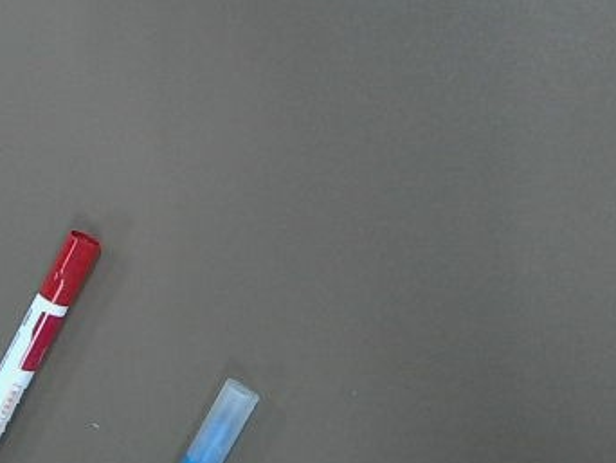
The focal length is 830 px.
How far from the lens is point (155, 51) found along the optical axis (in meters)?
0.364

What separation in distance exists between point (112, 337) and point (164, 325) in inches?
1.00

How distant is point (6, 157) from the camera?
0.378 m

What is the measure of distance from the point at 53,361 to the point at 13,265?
48mm

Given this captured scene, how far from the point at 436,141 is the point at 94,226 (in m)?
0.155

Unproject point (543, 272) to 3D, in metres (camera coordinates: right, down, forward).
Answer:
(0.092, 0.016, 0.333)

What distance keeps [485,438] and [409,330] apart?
0.051 meters

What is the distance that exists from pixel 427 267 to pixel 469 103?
0.068 m

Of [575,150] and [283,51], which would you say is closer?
[575,150]

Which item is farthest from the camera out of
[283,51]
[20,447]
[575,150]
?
[20,447]

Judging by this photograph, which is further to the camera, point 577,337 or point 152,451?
point 152,451

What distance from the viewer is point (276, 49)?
0.354m

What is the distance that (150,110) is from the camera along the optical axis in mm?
365

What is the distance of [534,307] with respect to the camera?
334mm

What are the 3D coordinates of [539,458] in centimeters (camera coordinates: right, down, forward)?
(8.9, 8.8, 33.4)

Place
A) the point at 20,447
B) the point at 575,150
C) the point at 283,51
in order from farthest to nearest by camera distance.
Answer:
the point at 20,447, the point at 283,51, the point at 575,150

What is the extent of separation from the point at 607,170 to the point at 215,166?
15.9 centimetres

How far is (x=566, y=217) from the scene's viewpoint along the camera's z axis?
33.2cm

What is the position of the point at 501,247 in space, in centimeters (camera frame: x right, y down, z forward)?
(7.7, 0.6, 33.6)

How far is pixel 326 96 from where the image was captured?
1.147 ft

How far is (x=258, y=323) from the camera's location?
1.164ft

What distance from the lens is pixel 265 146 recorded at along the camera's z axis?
1.163 feet
